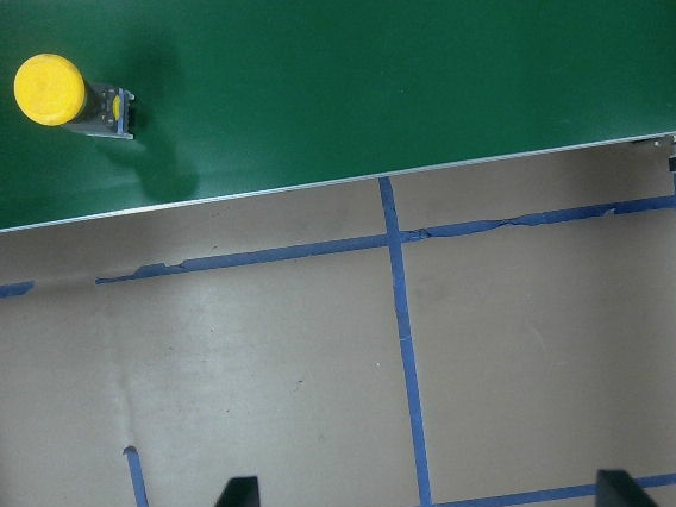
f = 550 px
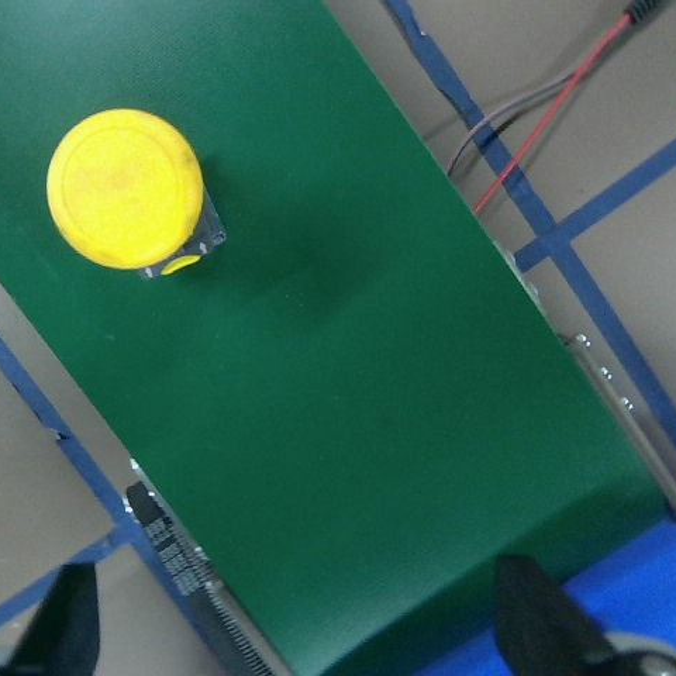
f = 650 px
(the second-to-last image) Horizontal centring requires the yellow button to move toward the right.
